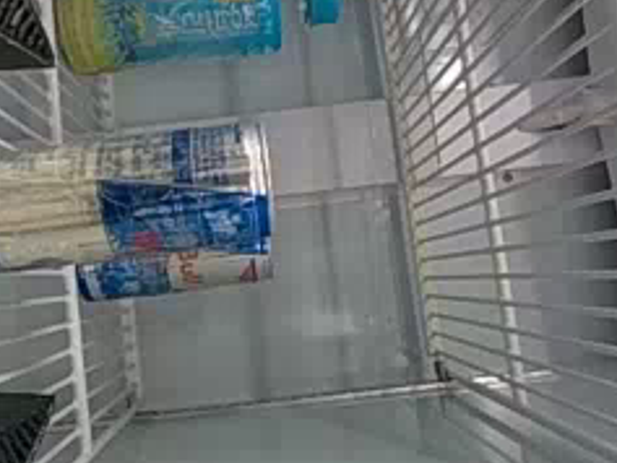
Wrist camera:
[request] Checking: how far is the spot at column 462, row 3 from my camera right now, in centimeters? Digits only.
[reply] 38.8
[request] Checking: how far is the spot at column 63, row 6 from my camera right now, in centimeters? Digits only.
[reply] 38.2
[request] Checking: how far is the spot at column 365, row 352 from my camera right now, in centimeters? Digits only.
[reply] 54.9
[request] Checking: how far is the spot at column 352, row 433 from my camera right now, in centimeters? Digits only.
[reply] 40.0
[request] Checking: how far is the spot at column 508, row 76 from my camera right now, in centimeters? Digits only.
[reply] 57.5
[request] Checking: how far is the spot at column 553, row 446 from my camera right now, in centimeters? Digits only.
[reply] 33.2
